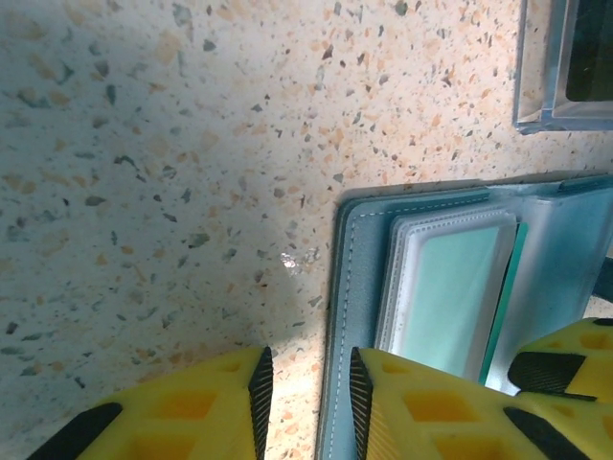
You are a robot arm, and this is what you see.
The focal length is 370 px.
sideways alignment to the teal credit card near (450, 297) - right: 43 millimetres
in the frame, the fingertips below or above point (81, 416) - above
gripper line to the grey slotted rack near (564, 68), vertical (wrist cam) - up: 65 millimetres
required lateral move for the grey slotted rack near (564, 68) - right
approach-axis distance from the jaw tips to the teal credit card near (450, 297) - 28 millimetres
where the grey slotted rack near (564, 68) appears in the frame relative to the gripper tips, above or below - above
